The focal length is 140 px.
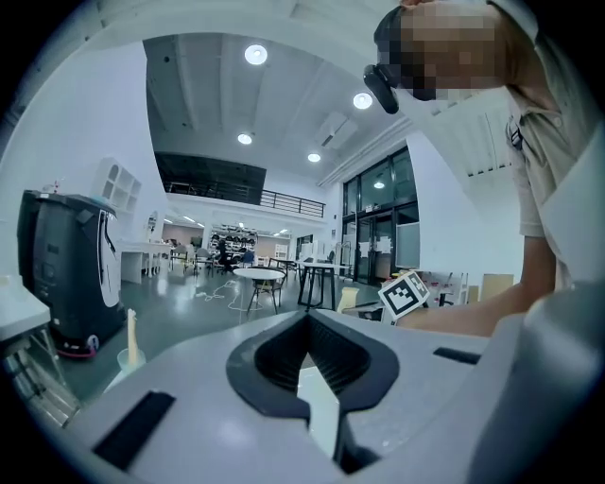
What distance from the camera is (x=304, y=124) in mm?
4744

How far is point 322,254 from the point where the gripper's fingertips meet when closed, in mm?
7168

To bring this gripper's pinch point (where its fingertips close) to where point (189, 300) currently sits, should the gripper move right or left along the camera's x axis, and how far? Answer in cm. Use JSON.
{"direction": "left", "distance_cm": 179.4}

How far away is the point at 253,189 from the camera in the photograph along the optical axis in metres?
6.455

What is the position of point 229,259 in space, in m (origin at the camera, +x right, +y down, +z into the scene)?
(-2.836, 0.740, 5.055)

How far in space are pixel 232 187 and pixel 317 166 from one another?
4.462 m

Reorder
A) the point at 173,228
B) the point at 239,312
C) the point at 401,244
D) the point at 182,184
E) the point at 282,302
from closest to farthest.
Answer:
the point at 239,312 < the point at 282,302 < the point at 401,244 < the point at 182,184 < the point at 173,228

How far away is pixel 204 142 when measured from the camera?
4971 mm

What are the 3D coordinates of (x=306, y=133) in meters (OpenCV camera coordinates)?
(0.134, -4.495, 5.193)

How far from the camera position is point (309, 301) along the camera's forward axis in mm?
1997

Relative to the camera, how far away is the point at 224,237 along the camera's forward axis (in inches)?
219.22

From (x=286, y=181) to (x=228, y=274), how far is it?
5094mm

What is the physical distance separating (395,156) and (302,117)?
3.740 m

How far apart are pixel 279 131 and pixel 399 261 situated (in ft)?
22.209

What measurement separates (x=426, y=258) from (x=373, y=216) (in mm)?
2499

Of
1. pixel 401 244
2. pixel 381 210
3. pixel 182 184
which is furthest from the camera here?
pixel 182 184

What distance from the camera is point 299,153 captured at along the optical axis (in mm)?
6380

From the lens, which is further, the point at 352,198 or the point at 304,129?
the point at 352,198

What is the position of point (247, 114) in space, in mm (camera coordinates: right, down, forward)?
(-2266, -5053, 4410)

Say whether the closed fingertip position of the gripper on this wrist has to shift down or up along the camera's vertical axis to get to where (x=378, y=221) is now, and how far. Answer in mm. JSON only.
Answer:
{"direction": "up", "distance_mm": 706}

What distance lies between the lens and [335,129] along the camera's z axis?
13.874 feet

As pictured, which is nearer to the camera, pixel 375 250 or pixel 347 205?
pixel 375 250

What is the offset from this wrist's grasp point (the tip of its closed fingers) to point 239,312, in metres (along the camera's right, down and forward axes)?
(-0.903, 0.961, 1.664)

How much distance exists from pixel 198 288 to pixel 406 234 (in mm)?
5429

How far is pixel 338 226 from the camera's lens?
6.423 meters

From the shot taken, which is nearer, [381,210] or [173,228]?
[381,210]

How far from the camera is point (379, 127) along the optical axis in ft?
12.780
